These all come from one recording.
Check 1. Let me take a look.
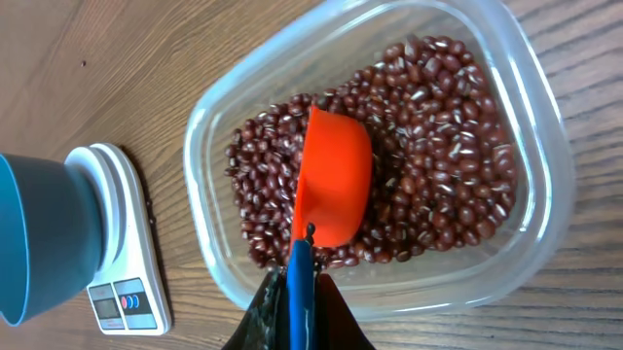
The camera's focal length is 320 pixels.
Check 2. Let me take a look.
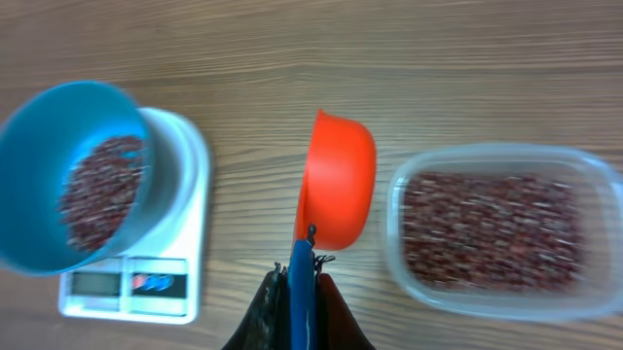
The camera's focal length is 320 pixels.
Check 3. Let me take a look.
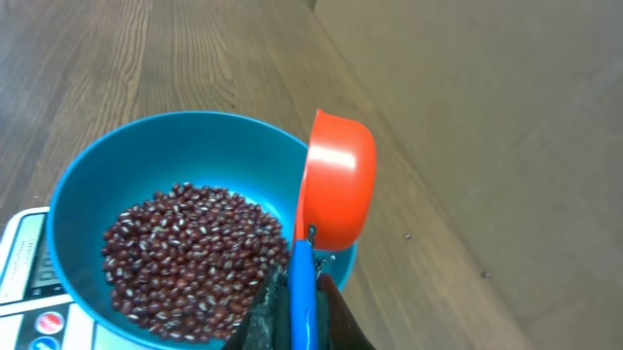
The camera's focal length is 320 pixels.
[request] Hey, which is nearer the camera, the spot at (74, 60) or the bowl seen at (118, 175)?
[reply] The bowl seen at (118, 175).
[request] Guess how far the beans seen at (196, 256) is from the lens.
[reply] 20.7 cm.
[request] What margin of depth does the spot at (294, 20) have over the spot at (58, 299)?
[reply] 57.0 cm.
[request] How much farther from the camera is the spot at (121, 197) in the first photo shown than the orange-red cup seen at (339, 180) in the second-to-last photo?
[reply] 19.4 cm.
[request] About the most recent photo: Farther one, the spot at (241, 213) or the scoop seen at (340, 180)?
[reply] The spot at (241, 213).
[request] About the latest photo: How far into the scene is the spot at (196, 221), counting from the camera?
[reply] 22.9 cm.
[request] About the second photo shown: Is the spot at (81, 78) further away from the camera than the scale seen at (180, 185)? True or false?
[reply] True.
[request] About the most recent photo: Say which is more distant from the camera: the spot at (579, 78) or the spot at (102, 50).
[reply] The spot at (102, 50).
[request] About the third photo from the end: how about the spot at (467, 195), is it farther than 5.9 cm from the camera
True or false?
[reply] True.
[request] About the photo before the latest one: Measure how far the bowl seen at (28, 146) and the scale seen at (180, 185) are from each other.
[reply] 14.8 cm.
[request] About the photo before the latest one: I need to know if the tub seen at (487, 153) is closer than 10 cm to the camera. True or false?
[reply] False.
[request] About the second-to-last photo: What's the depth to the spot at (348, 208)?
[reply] 12.8 cm.
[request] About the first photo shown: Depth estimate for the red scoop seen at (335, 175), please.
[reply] 12.5 cm.
